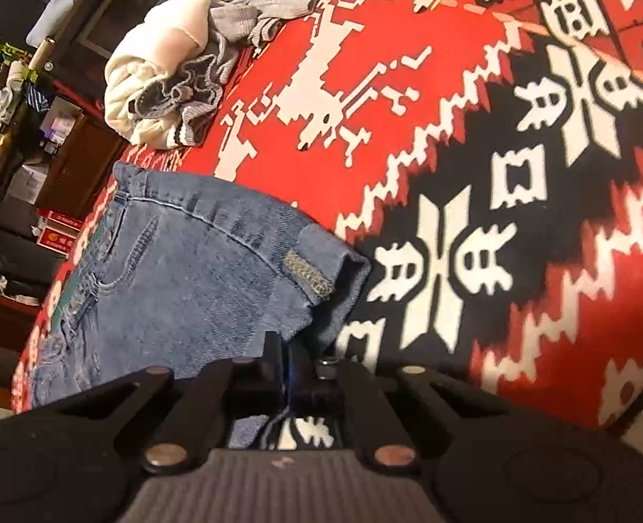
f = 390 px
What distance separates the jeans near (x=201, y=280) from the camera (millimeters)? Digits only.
226
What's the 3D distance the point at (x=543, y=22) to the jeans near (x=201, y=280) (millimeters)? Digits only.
235
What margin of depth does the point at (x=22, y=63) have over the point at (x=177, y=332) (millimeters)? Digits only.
797
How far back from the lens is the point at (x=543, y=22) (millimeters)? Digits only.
136
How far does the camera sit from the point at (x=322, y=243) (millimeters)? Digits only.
172
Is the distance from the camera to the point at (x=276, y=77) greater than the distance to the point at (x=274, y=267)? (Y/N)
Y
